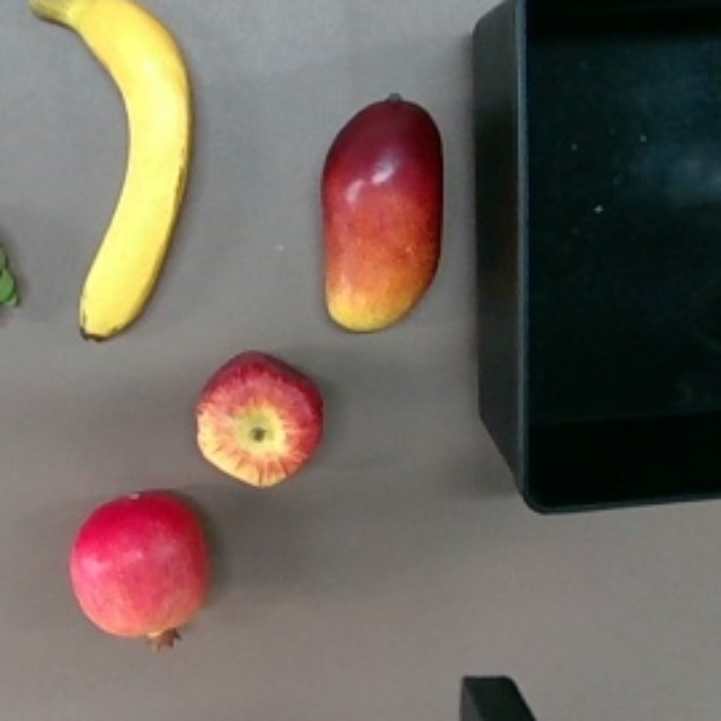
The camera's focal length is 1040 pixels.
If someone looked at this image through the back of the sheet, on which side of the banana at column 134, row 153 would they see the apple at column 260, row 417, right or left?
left
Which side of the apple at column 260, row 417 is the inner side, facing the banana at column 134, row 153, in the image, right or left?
left
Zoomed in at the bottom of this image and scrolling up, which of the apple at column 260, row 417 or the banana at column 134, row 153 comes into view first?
the apple
